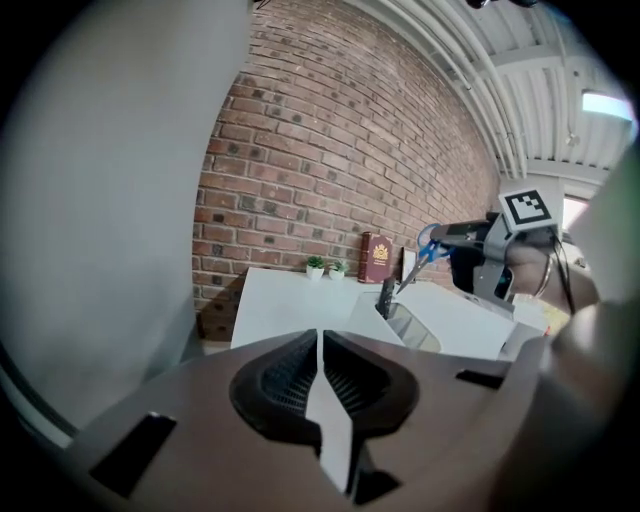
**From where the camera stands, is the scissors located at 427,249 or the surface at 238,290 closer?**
the scissors located at 427,249

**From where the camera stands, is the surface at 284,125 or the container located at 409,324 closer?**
the container located at 409,324

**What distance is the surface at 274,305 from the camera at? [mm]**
354 mm

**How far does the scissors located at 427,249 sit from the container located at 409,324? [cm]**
14.8 cm

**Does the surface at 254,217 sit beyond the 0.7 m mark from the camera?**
no

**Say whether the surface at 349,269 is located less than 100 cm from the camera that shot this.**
yes

